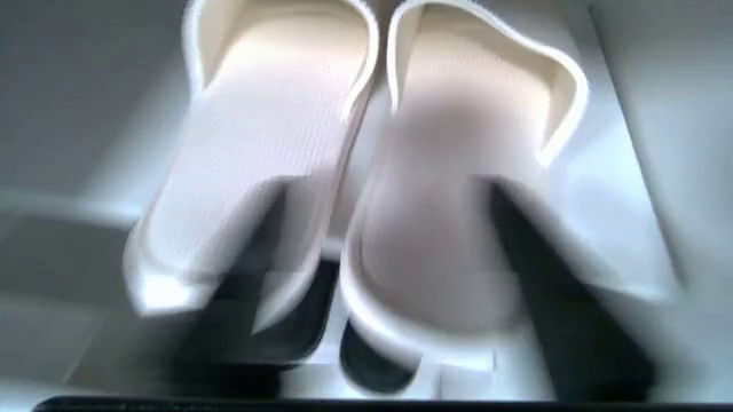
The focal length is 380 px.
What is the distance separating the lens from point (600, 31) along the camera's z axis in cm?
27.1

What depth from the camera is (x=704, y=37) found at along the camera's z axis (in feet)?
0.85

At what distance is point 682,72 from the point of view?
0.909 feet

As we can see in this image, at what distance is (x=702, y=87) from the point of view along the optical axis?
0.28m

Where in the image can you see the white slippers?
(367, 196)

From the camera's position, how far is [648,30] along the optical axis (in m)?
0.26

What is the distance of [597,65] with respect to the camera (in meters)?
0.28

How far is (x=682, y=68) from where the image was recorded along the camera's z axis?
0.902 ft

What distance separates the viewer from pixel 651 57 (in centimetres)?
27.4
